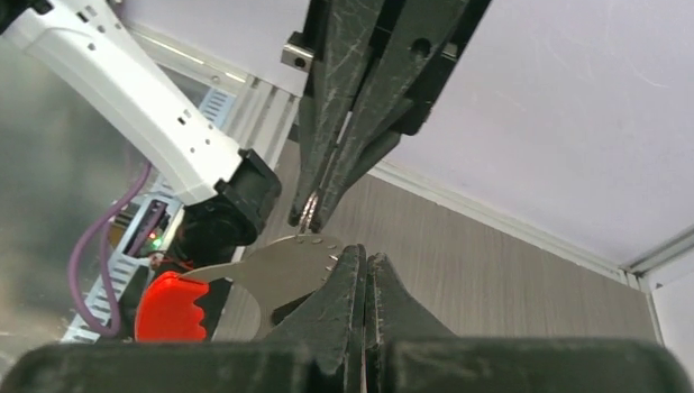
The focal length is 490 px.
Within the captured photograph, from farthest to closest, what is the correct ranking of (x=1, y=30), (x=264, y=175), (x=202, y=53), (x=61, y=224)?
1. (x=202, y=53)
2. (x=61, y=224)
3. (x=264, y=175)
4. (x=1, y=30)

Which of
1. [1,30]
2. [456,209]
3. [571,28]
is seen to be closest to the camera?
[1,30]

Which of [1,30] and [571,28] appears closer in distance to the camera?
[1,30]

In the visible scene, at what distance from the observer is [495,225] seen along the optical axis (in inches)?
31.75

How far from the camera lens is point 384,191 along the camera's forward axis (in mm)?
743

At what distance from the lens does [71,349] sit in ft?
0.118

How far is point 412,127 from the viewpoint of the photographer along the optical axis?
0.244 meters

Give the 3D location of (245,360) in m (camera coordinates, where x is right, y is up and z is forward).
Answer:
(-0.007, -0.012, 0.034)

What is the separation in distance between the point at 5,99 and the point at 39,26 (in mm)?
288

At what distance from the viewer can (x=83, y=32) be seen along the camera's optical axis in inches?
14.73

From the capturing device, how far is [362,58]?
18.5 centimetres

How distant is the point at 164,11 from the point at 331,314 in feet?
2.384

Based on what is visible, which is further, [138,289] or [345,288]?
[138,289]

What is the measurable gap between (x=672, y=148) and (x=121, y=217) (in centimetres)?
77.3

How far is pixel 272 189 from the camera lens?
0.497m

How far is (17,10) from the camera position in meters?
0.351

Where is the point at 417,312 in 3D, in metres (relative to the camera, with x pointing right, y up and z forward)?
(0.014, -0.023, 0.094)

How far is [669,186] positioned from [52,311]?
2.868 feet

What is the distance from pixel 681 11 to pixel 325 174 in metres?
0.606

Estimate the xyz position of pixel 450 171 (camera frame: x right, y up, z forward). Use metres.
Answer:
(0.180, 0.043, 0.830)

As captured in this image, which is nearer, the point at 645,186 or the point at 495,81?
the point at 495,81

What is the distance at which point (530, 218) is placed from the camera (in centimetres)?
87.8

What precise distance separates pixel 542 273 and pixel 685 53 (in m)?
0.376
